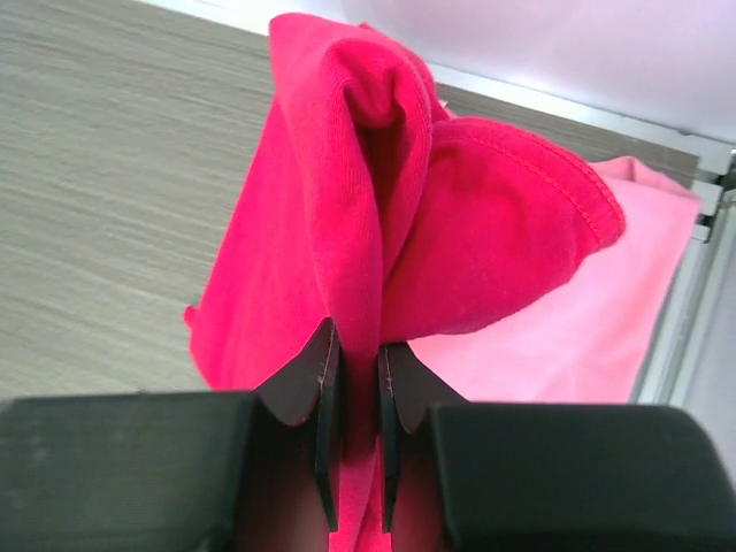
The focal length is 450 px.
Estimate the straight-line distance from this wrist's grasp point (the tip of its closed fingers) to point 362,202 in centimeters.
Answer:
4.9

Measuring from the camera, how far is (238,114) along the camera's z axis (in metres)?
0.320

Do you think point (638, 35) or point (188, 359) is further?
point (188, 359)

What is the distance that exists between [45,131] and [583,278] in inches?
15.70

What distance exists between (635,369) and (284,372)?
0.928 ft

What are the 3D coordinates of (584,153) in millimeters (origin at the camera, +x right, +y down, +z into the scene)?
(145, -83, 303)

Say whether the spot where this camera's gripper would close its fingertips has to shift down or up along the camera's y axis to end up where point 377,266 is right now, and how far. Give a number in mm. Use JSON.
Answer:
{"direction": "up", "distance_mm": 20}

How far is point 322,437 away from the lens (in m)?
0.069

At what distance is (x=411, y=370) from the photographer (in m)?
0.098

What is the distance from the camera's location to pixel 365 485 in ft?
0.391

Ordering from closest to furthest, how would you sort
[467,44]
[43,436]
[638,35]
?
[43,436] → [638,35] → [467,44]

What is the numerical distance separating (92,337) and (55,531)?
13.71 inches

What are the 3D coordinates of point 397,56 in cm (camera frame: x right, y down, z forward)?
(0.7, -5.9, 12.0)

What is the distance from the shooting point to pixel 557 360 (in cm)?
30.2

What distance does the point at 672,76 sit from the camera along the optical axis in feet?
0.818

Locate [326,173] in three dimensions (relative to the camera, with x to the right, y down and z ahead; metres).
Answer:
(-0.012, -0.027, 0.119)

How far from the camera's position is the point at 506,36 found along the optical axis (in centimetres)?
26.1

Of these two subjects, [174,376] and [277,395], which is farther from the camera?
[174,376]

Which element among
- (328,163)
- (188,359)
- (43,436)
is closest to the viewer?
(43,436)

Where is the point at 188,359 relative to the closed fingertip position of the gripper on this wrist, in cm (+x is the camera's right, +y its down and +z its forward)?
(-12.7, 4.2, 17.0)

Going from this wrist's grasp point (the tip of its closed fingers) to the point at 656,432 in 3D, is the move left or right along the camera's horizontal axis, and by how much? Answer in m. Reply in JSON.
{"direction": "right", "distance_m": 0.024}

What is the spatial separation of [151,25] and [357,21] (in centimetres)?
15.6

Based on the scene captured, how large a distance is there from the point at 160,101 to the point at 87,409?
1.136 ft

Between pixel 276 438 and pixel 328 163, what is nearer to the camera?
pixel 276 438

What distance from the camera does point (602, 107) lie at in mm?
302

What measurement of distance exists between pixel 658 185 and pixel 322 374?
0.290 m

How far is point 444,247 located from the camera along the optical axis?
0.144 meters
